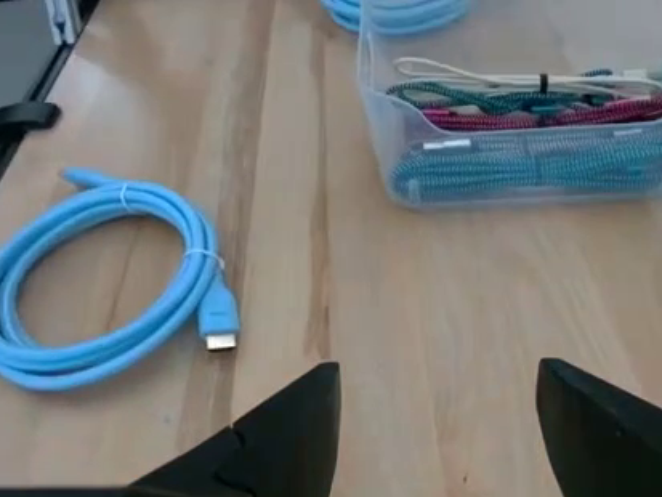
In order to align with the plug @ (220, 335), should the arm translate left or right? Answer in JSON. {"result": "left"}
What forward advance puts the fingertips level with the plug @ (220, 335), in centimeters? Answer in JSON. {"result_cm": 14.2}
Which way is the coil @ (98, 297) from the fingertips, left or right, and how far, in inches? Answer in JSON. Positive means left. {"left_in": 6.9}
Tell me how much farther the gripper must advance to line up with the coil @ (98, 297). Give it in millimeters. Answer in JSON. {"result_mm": 177}
